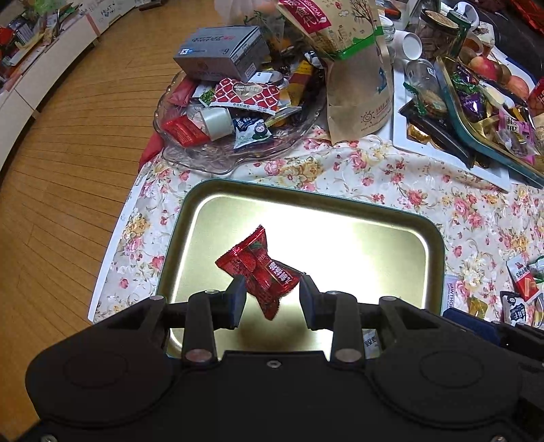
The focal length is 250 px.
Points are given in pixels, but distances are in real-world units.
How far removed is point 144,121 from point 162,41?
64.5 centimetres

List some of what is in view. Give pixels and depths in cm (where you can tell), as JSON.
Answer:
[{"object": "brown paper bag", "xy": [357, 85], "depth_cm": 26.7}, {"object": "grey box", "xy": [221, 51], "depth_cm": 27.6}, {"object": "glass dish", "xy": [217, 160]}, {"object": "red candy packet", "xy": [261, 272], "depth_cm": 24.9}]

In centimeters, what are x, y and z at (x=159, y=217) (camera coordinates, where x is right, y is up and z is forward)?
(-14.5, 0.5, 29.7)

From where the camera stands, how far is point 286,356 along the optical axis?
6.1 cm

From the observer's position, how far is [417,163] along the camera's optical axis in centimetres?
29.0

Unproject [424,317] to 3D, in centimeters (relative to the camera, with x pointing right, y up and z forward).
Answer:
(5.4, -3.4, 7.5)

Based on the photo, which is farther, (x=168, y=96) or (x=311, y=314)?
(x=168, y=96)

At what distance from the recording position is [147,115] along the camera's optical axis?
0.804 meters

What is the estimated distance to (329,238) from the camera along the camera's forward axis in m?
0.284

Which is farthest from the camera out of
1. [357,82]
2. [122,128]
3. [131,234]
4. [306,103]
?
[122,128]

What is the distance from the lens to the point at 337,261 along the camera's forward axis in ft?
0.903

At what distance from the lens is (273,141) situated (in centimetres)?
31.6

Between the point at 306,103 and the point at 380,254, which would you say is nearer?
the point at 380,254

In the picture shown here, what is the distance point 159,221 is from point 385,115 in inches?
13.32

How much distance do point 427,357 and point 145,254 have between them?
306mm

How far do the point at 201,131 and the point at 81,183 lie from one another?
732 mm

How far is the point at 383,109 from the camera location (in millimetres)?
306

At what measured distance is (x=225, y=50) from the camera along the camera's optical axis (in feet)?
0.898
